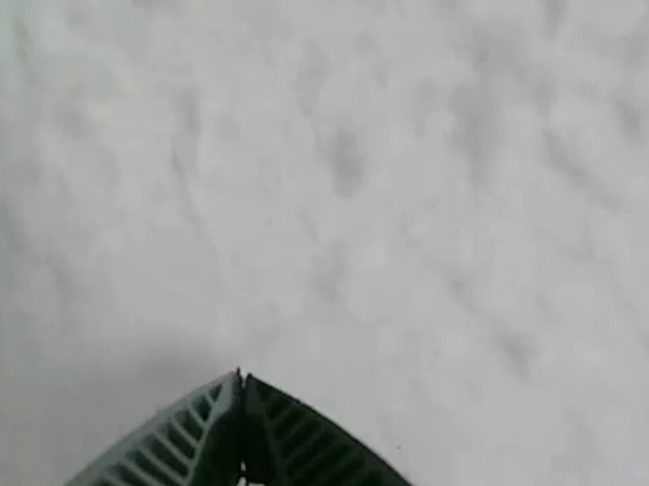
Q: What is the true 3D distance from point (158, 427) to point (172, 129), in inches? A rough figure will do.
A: 3 inches
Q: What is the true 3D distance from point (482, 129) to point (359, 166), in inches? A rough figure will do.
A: 1 inch
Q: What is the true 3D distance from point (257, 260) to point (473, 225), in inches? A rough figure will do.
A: 2 inches
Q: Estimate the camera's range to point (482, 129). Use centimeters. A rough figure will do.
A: 15 centimeters
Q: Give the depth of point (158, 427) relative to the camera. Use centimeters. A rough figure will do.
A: 11 centimeters
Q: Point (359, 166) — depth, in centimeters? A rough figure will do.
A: 15 centimeters
